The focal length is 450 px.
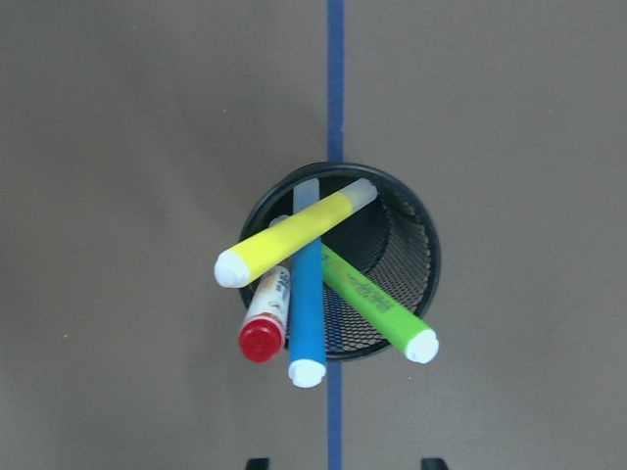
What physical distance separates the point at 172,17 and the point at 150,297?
0.17 metres

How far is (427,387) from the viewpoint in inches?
12.49

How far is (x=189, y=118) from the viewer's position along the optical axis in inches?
10.81

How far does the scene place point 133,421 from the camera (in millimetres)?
316

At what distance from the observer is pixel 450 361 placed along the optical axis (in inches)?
12.35

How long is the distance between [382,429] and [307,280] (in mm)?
171

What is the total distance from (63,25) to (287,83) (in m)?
0.13

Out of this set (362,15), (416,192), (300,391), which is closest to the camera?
(362,15)

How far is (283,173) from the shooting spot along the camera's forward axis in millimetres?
283

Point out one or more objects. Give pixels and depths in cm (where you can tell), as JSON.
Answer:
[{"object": "blue pen", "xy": [307, 304], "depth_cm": 20.0}, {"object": "green pen", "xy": [378, 304], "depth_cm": 20.2}, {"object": "black mesh cup", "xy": [416, 230]}, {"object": "yellow pen", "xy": [295, 232], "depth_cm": 20.4}, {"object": "red pen", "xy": [265, 317], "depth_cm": 15.7}]

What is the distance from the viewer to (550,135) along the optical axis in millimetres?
283

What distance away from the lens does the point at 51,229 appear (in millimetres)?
286

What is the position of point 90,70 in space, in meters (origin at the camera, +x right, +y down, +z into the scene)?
(-0.131, -0.098, 0.267)

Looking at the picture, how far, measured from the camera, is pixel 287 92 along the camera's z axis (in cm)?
27.3

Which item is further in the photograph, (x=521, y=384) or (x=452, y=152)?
(x=521, y=384)

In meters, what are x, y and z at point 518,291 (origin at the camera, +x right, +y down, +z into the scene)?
(0.137, 0.036, 0.304)

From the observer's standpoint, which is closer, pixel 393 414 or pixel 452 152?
pixel 452 152

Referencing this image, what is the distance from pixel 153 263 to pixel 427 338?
18.7cm
